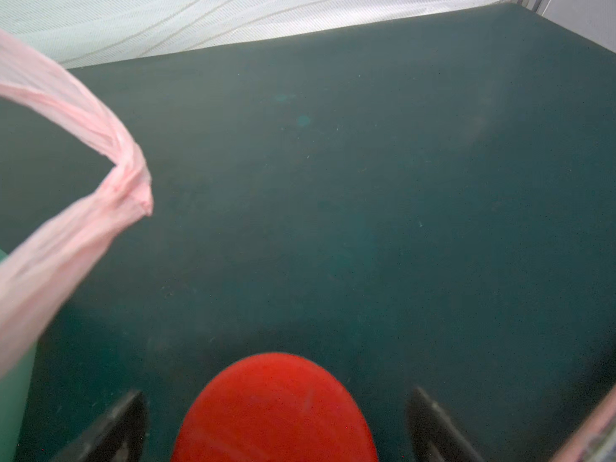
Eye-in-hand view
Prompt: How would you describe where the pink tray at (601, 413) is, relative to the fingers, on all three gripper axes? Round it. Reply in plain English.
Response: About 12 cm to the right, 1 cm down and 0 cm forward.

